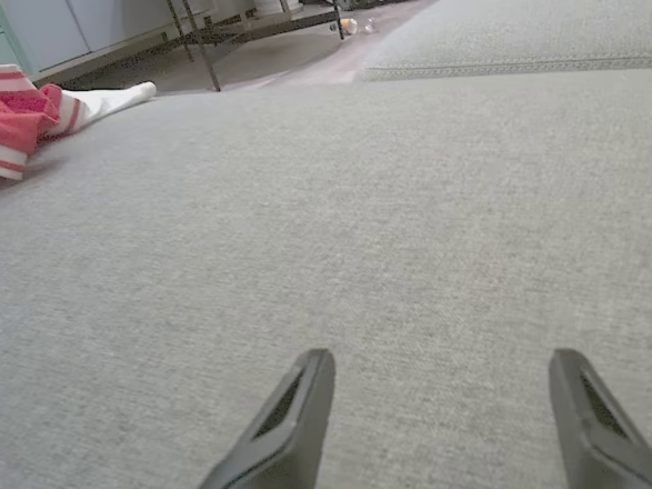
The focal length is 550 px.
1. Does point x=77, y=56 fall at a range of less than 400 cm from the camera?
Yes
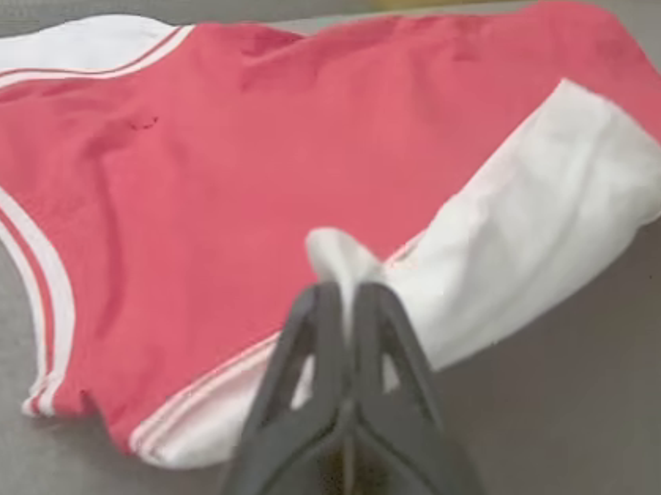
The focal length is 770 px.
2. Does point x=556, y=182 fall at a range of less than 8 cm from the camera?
No
